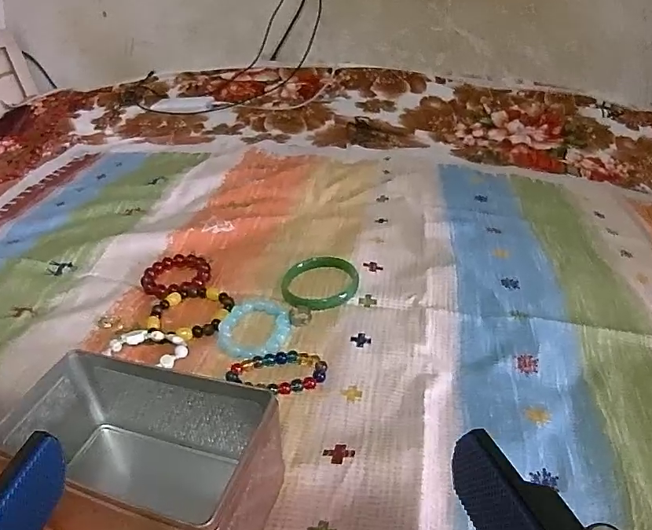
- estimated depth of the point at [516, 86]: 102.6 cm
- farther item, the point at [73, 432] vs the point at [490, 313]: the point at [490, 313]
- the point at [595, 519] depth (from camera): 24.1 cm
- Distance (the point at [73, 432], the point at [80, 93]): 113.0 cm
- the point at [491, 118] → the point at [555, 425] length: 76.1 cm
